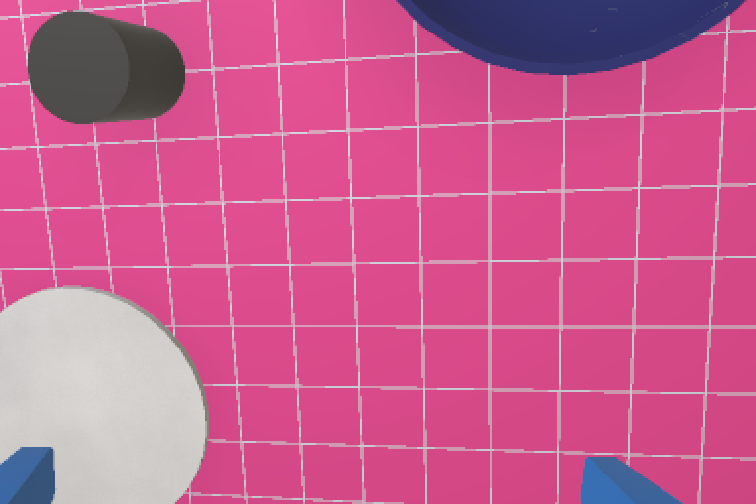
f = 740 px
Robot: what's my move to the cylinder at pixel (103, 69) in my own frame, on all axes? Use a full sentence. The displacement from the fingertips to the cylinder at pixel (103, 69) in the end-effector frame is 60 millimeters to the left, 83 millimeters up and 86 millimeters forward.
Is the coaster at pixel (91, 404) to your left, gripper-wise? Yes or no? yes
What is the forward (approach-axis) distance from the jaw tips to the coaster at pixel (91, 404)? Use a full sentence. To be level with the coaster at pixel (91, 404), the gripper must still advance 137 millimeters.
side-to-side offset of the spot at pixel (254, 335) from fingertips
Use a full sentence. The off-center distance of the spot at pixel (254, 335) from the gripper centerline is 18 millimeters to the left.
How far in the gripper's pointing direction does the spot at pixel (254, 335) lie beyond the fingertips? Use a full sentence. The approach depth from the fingertips to the spot at pixel (254, 335) is about 127 millimeters.
